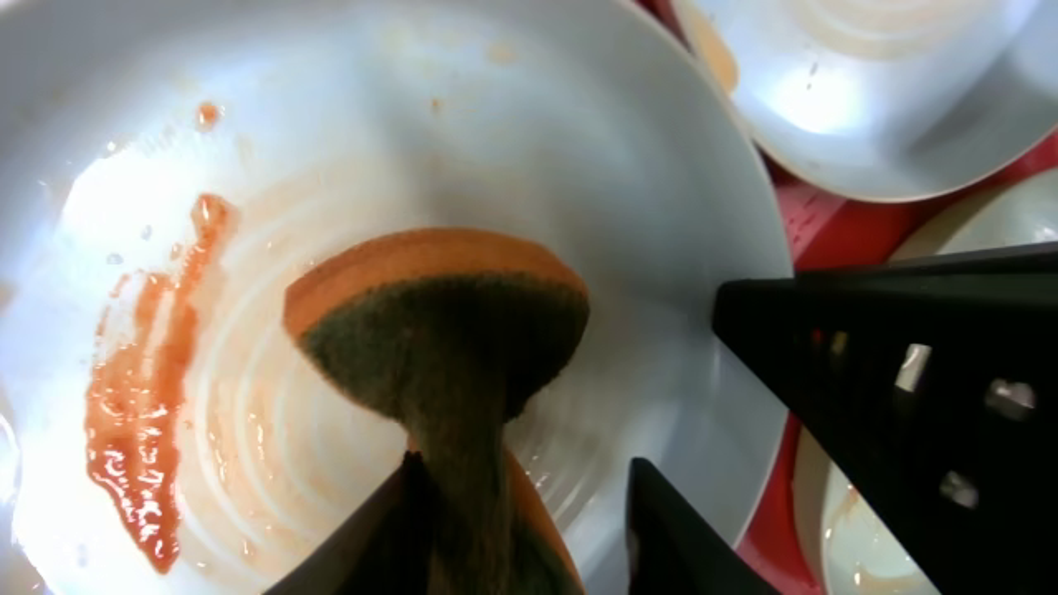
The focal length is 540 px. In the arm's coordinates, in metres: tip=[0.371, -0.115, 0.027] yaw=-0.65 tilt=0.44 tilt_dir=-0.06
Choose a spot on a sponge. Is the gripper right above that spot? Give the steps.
Sponge: pixel (440, 331)
Where the gripper would land: (522, 486)
Gap right in the picture ≈ -0.011 m
Gap up in the picture ≈ 0.026 m
Picture right, in the arm's axes = (cos(yaw), sin(yaw)) = (cos(-0.65), sin(-0.65)) = (0.796, -0.605)
Picture up, in the arm's axes = (-sin(yaw), cos(yaw)) = (0.605, 0.796)
Move = gap right × picture right + gap up × picture up = -0.011 × (0.796, -0.605) + 0.026 × (0.605, 0.796) = (0.007, 0.027) m
New position = tip + move = (0.371, -0.115) + (0.007, 0.027) = (0.378, -0.088) m
Distance to move = √(0.007² + 0.027²) = 0.028 m
Lined up (within 0.02 m)? 0.028 ≥ 0.02, so no
